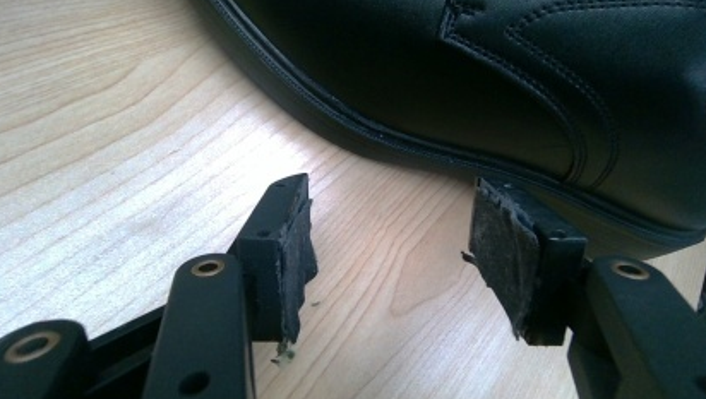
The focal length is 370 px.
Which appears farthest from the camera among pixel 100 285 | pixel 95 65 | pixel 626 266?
pixel 95 65

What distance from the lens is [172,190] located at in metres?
0.122

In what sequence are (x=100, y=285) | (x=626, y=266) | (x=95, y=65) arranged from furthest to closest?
(x=95, y=65) → (x=100, y=285) → (x=626, y=266)

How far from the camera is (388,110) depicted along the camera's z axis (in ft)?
0.449

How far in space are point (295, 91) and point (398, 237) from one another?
0.068 m

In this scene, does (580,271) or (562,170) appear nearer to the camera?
(580,271)

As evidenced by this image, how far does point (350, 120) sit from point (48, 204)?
0.100 m

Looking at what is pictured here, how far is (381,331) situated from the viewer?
0.426 feet

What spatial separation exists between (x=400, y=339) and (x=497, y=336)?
0.043 m

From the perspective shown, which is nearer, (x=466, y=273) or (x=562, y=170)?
(x=562, y=170)

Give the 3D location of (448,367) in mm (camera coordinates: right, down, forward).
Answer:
(34, 61, 134)

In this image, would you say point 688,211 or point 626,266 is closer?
point 626,266

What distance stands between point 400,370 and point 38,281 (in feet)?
0.366

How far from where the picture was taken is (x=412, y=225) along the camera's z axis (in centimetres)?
15.1

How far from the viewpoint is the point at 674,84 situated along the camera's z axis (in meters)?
0.107

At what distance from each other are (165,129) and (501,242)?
114 mm

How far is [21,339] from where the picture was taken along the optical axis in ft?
0.179

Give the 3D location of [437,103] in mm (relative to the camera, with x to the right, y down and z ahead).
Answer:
(30, -33, 129)

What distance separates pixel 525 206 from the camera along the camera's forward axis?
3.30 inches

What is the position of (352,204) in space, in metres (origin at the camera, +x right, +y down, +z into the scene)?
(0.000, 0.002, 0.144)

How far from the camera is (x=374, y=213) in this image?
0.146m

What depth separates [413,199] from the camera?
15.5cm

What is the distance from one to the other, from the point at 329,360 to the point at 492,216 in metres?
0.069
